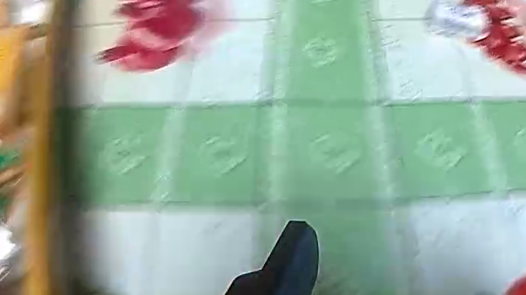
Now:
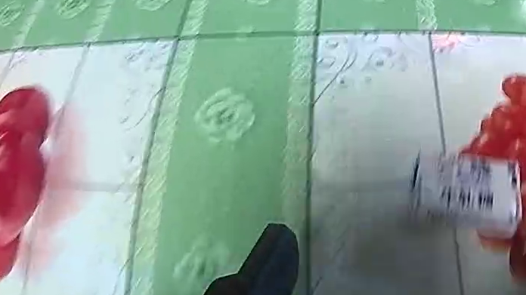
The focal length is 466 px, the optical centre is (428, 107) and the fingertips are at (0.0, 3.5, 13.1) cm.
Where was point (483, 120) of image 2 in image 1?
[463, 0]
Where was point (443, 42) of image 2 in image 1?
out of view
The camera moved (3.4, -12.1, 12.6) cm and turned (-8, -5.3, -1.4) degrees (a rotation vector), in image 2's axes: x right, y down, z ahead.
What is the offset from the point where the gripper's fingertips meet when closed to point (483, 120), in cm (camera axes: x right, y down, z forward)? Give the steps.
Match in image 1: (463, 0)
Lens distortion: small
Corrected for the turn = (463, 0) rotated by (8, 5.3, 1.4) degrees = (513, -72)
Shift in y = -72 − 120 = -192 px
Pixels from centre = -72 − 107 = -179 px
Depth = (focal length × move down − pixels from centre × move ahead) / shift = (466 × (-12.1) − (-179) × 12.6) / (-192) = (-5638.6 − (-2255.4)) / (-192) = -3383.2 / (-192) = 17.6 cm
Right of the camera = (x − centre x) × depth / focal length = (483 − 428) × 17.6 / 466 = 2.1 cm
Down from the camera = (y − centre y) × depth / focal length = (120 − 107) × 17.6 / 466 = 0.5 cm
Offset = (right, down, depth) − fingertips = (2.1, 0.5, 17.6) − (0.0, 3.5, 13.1) = (2.1, -3.0, 4.5) cm
If I closed now, would that point be between the fingertips? no
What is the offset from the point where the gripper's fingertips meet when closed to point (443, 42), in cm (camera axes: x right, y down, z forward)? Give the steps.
Match in image 1: out of view, so can't triangulate
Depth by eye ≈ 19.4 cm
Right of the camera = (x − centre x) × depth / focal length = (443 − 428) × 19.4 / 466 = 0.6 cm
Down from the camera = (y − centre y) × depth / focal length = (42 − 107) × 19.4 / 466 = -2.7 cm
Offset = (right, down, depth) − fingertips = (0.6, -2.7, 19.4) − (0.0, 3.5, 13.1) = (0.6, -6.2, 6.3) cm
If I closed now, would that point be between the fingertips? no
